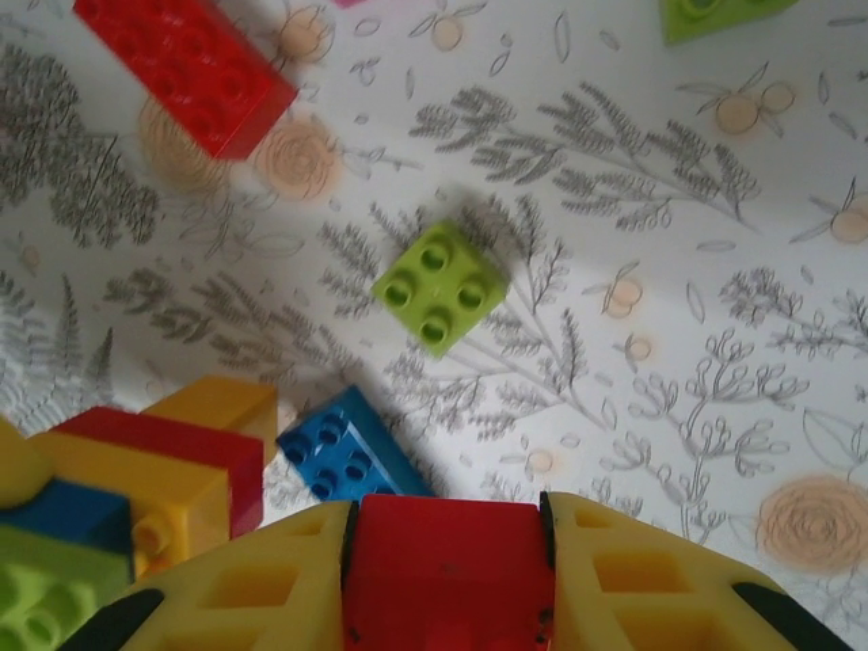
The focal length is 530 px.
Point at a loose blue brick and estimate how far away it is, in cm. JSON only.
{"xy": [347, 456], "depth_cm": 18.8}
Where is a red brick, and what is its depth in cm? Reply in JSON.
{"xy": [448, 570], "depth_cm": 7.6}
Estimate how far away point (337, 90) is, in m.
0.174
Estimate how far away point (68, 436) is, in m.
0.155
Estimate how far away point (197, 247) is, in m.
0.199
